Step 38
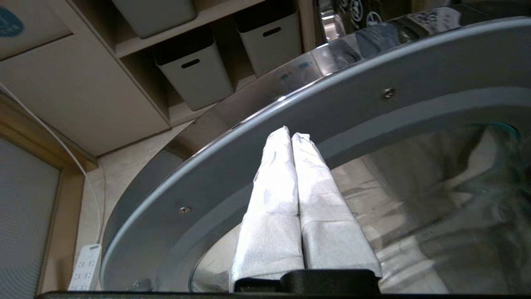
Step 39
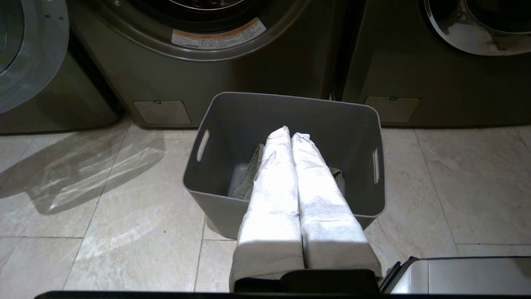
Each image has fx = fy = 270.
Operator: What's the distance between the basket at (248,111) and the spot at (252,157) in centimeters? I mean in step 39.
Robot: about 17.4 centimetres
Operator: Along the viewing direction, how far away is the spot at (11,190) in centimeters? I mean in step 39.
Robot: about 82.4 centimetres
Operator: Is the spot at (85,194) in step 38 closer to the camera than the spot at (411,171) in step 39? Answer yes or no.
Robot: no
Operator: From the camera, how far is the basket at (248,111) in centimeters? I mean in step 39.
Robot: about 65.5 centimetres
